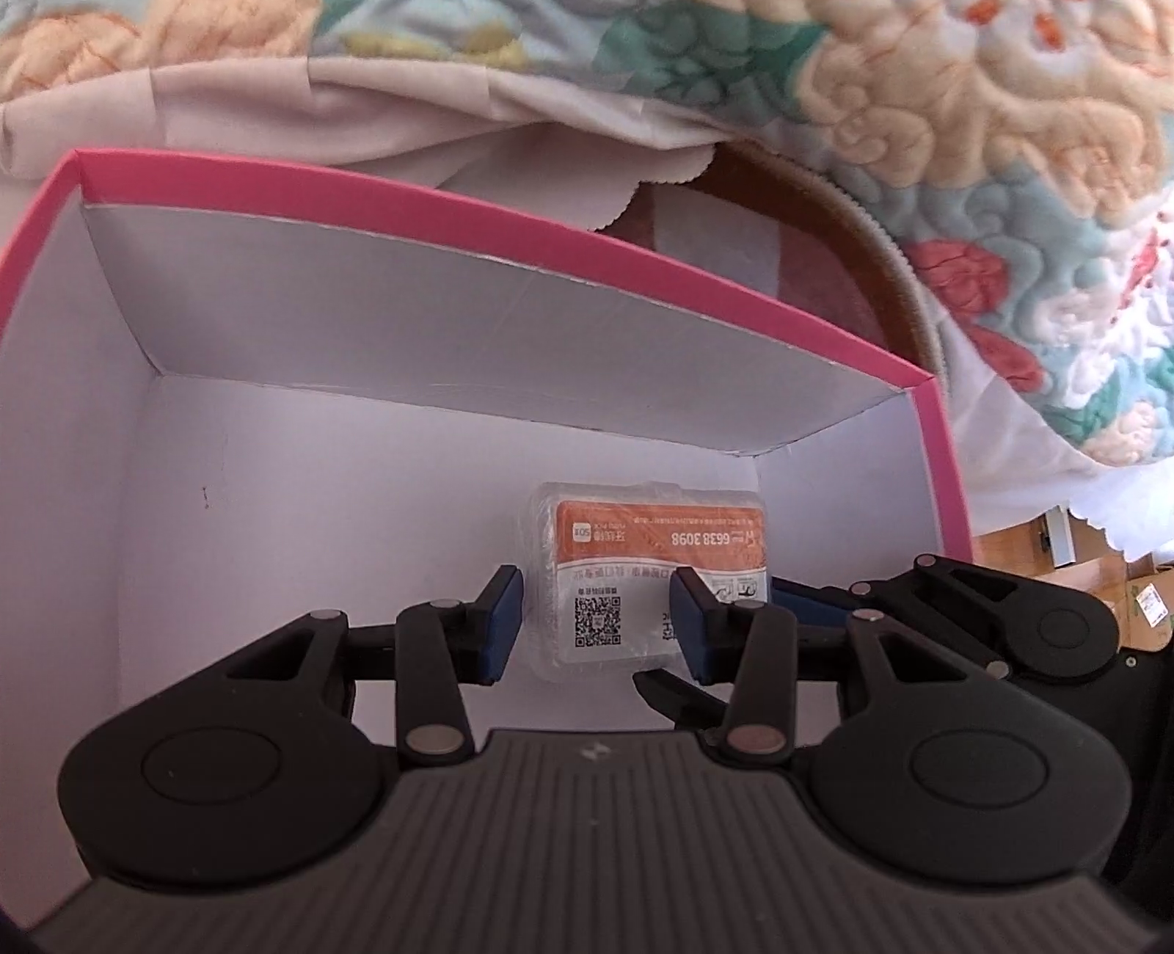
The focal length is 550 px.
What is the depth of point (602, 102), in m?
0.141
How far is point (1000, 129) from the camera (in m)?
0.093
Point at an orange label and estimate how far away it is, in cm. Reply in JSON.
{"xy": [682, 534], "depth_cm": 16.5}
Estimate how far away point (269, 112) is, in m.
0.112
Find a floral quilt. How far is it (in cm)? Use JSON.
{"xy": [1004, 137], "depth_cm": 9.4}
